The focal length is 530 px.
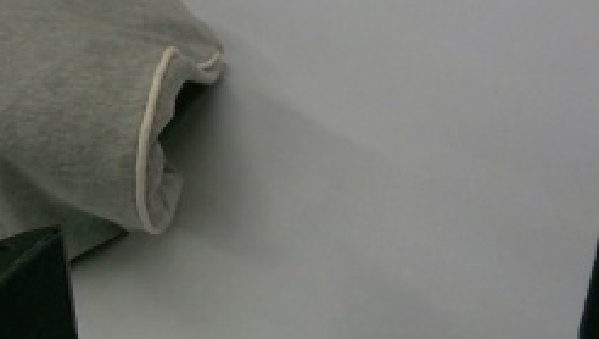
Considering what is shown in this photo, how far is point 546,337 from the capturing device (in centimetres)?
17.1

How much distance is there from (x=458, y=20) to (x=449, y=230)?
13.4cm

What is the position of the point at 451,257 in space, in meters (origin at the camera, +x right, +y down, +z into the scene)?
(0.056, 0.033, 0.196)

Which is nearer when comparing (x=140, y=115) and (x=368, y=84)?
(x=140, y=115)

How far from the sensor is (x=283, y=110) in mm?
267

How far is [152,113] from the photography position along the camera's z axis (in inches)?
6.65

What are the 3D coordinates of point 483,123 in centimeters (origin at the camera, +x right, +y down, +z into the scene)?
(8.0, -2.0, 23.8)

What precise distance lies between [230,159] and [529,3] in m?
0.177

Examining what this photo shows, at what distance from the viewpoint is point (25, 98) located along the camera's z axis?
0.170 m

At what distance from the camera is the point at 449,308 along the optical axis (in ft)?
0.600

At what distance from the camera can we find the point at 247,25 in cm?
32.3

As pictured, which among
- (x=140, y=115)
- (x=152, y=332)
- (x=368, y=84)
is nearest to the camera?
(x=140, y=115)

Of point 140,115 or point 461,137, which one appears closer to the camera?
point 140,115

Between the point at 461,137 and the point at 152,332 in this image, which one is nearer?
the point at 152,332

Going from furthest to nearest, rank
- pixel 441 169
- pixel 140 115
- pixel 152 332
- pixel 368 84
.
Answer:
1. pixel 368 84
2. pixel 441 169
3. pixel 152 332
4. pixel 140 115

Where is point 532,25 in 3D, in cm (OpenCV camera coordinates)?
(11.6, -7.1, 27.5)

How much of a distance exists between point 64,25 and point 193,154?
0.086 m

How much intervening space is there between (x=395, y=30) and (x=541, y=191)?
0.126 metres

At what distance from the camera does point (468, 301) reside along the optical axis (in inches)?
7.23

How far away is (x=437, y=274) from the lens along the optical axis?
19.3cm

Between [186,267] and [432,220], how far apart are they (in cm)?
10.1

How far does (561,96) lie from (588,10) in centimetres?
6.5

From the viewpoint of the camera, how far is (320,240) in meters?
0.211
